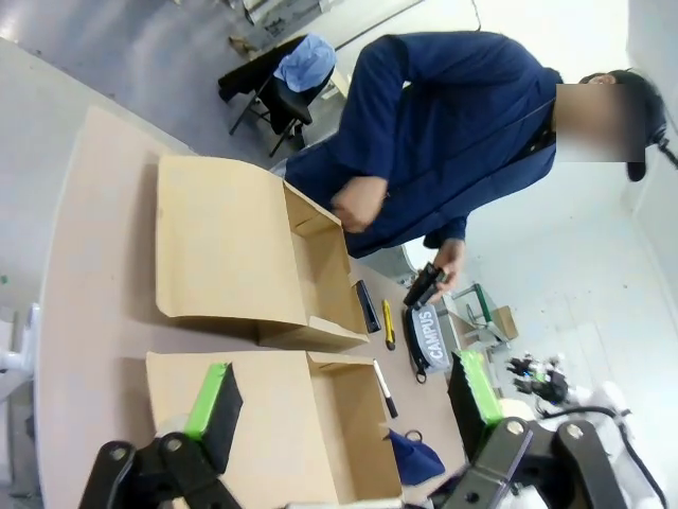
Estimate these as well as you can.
Which is closer to where the photo was taken from, the spot at (x=481, y=475) or the spot at (x=370, y=145)? the spot at (x=481, y=475)
The spot at (x=370, y=145) from the boxes seen at (x=339, y=424), distance? 0.485 m
What's the camera depth reading for the spot at (x=519, y=158)? 0.748 m
What's the distance from my viewpoint to the boxes seen at (x=339, y=424)? 0.598 m
Can you estimate how far the spot at (x=23, y=269) is from the spot at (x=519, y=158)? 1.310 m
How far off is the spot at (x=601, y=221) from whoever took this picture? 3.138 m
Where along the depth axis is the spot at (x=497, y=56), counting from the camera? 0.618 m
Depth check: is the spot at (x=23, y=269) in front of the spot at (x=137, y=168) from the camera's point of view? Return a boolean. false
